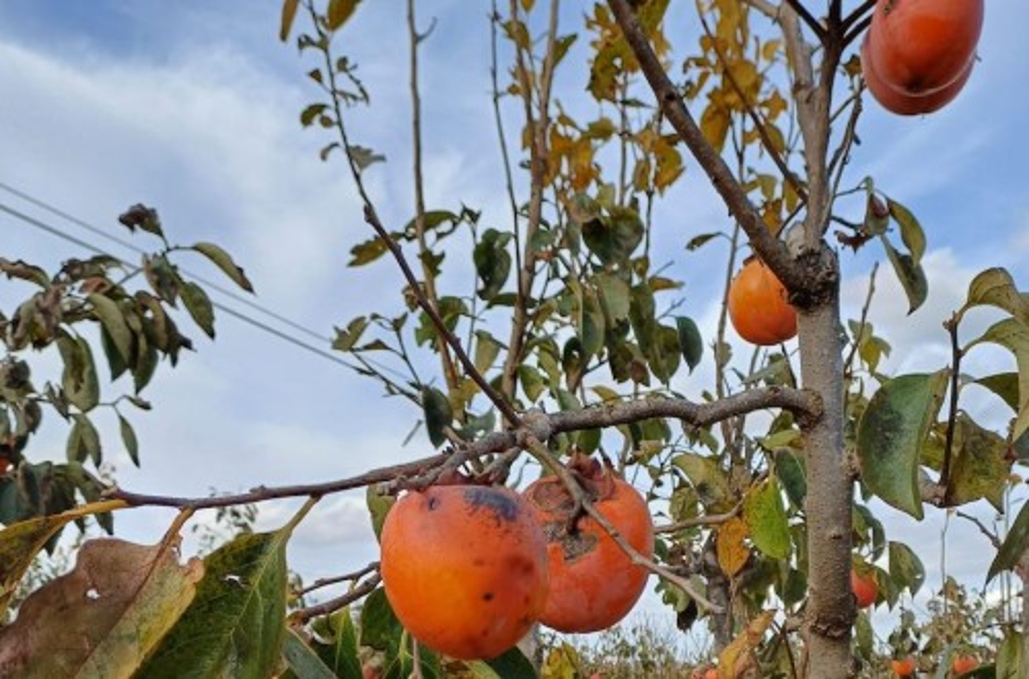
How far is the ripe persimmon near <591, 548> from me, looking through this camera in cm? Answer: 78.2 cm
For my depth test, please say which of the thin twig near <507, 443> and the green leaf near <898, 437> is the farther object. Answer: the green leaf
length the ripe persimmon near <591, 548> please
[cm] Answer: 8.1 cm
How long is the thin twig near <507, 443> in reality in cm? Answer: 31.4 cm
